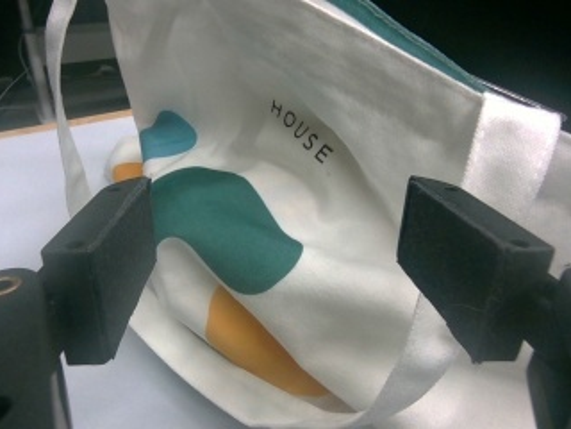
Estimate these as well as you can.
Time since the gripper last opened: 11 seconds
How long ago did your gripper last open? 11 seconds ago
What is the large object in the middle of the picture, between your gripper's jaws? It is a white fabric tote bag with colored patches.
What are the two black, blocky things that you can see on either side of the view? The jaws of your gripper
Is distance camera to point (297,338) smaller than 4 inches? nope
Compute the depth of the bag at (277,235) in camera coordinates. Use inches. 7.4 inches from the camera.
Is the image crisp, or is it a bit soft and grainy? A bit soft and grainy
